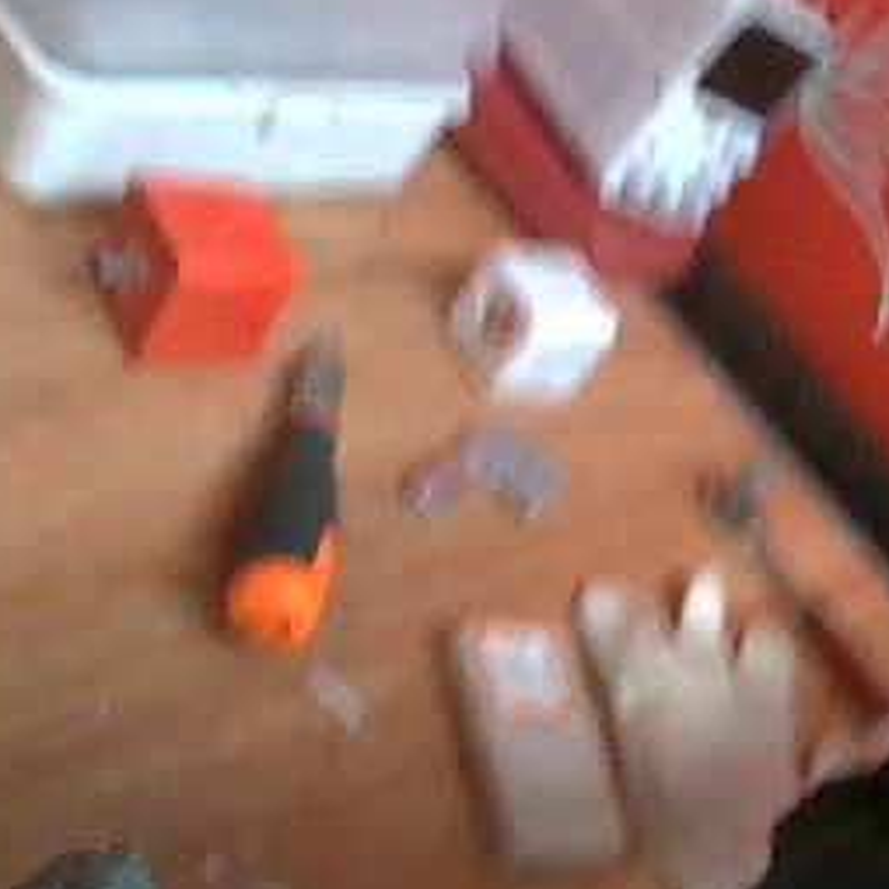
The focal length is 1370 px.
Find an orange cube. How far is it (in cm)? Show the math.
Location: (190, 264)
Endpoints: (96, 269), (299, 269)
Span in pixels = 299 − 96 = 203 px
Physical span ≈ 8.4 cm
Depth = focal length × physical span ÷ span in pixels = 1370 × 8.4 ÷ 203 = 56.7 cm
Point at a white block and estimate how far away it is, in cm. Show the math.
Location: (533, 316)
Endpoints: (475, 380), (588, 266)
Span in pixels = √((588 − 475)² + (380 − 266)²) = 161 px
Physical span ≈ 8.6 cm
Depth = focal length × physical span ÷ span in pixels = 1370 × 8.6 ÷ 161 = 73.2 cm
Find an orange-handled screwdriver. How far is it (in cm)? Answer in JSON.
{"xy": [285, 547], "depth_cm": 49.7}
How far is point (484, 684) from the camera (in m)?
0.54
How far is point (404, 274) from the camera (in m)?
0.73
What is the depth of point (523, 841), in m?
0.50
